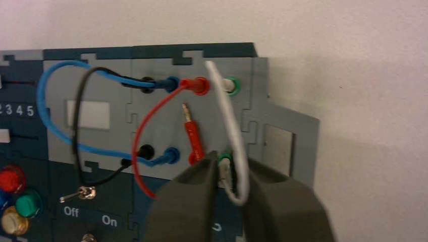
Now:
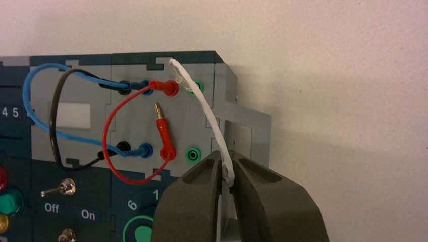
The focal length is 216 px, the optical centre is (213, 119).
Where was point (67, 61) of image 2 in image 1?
[83, 55]
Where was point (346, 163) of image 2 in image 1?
[393, 169]
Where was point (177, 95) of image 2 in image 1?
[208, 94]
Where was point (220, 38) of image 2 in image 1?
[249, 26]
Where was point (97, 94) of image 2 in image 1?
[116, 92]
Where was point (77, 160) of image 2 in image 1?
[97, 163]
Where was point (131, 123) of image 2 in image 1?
[155, 125]
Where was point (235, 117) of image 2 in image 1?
[276, 120]
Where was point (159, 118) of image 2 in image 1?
[188, 121]
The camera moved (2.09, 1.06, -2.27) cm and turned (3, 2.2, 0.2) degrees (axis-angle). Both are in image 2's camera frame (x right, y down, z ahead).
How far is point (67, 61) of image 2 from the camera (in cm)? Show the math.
Same point in image 1: (83, 55)
Lens distortion: small
With the camera's turn undone = (83, 55) rotated by (-3, -2.2, -0.2) degrees = (73, 66)
Parallax in x = 73 − 67 = 6 px, too small to triangulate
Depth ≈ 21.2 cm
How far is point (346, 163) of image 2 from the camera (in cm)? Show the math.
Same point in image 1: (393, 169)
Lens distortion: small
With the camera's turn undone = (393, 169) rotated by (-3, -2.2, -0.2) degrees = (382, 179)
Parallax in x = 382 − 346 = 36 px
Pixels from centre = 382 − 213 = 169 px
Depth = (focal length × move right − pixels from centre × move ahead) ÷ parallax = (216 × 2.09 − 169 × (-2.27)) ÷ 36 = (451.44 − (-383.63)) ÷ 36 = 835.07 ÷ 36 = 23.2 cm
